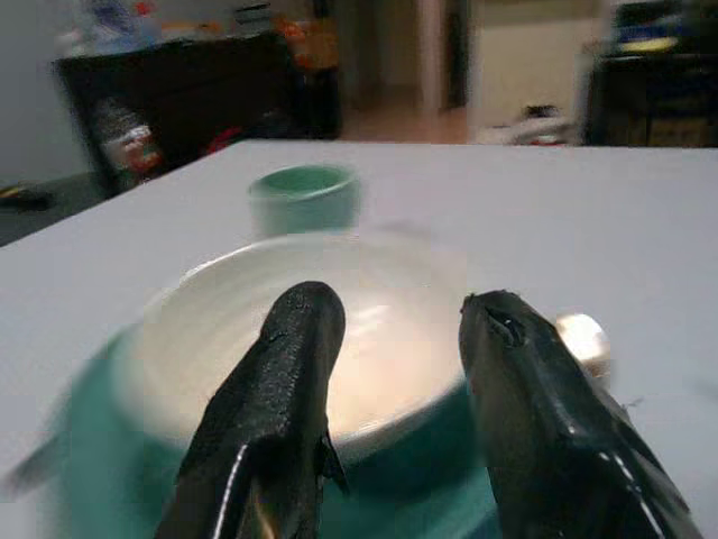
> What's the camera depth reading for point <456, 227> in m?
About 0.451m from the camera.
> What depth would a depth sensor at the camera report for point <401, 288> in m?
Its depth is about 0.261m.
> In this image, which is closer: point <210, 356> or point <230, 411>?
Point <230, 411>, it seems.
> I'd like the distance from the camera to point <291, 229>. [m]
It's roughly 0.346m from the lens.
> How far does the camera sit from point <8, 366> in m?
0.329m.
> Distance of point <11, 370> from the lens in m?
Point <11, 370> sits about 0.325m away.
